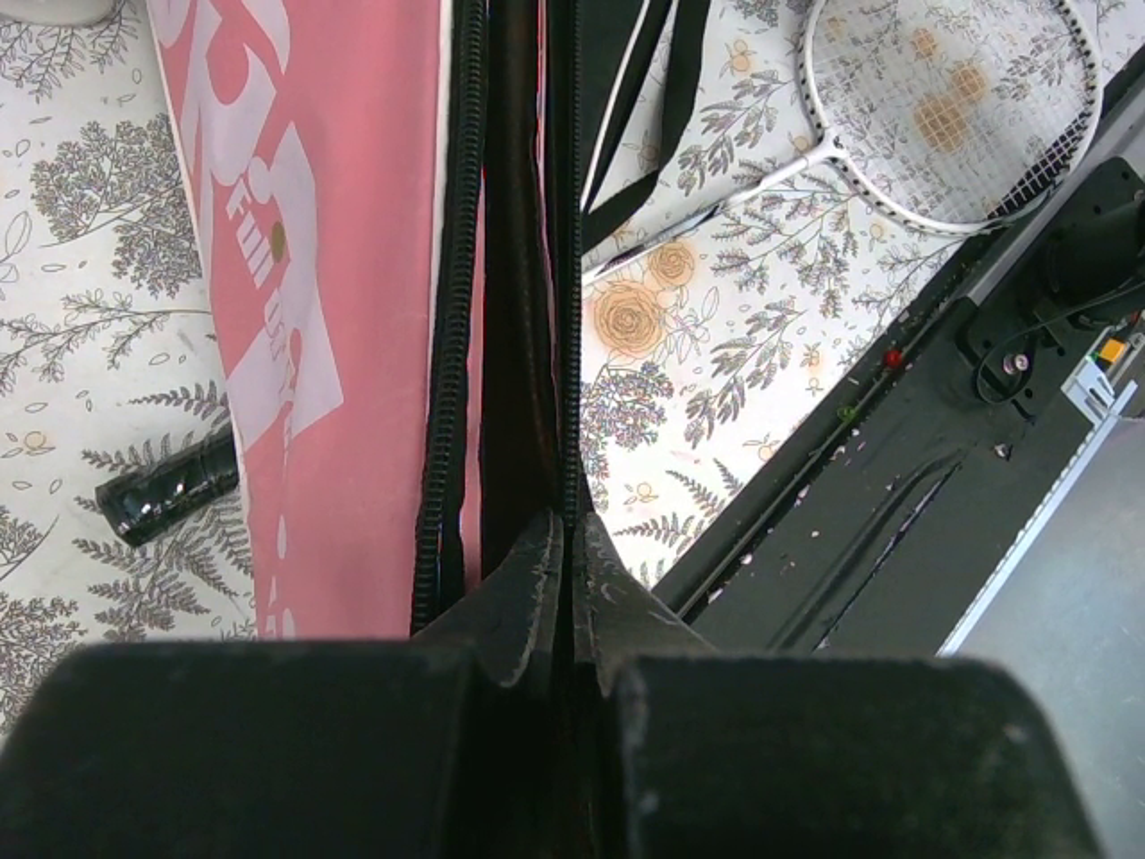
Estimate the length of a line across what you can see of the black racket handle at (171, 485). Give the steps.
Actual span ≈ 2.4 cm
Opposite edges: (160, 462), (187, 514)
Span in the image = √((187 - 160)² + (514 - 462)²) = 59 px
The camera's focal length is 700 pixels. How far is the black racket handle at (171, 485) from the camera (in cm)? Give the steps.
Depth = focal length · actual span / span in the image = 700 · 2.4 / 59 = 28.5 cm
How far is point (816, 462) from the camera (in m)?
0.389
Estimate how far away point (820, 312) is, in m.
0.402
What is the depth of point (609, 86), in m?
0.370
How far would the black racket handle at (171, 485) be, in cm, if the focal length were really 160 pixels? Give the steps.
Depth = focal length · actual span / span in the image = 160 · 2.4 / 59 = 6.5 cm
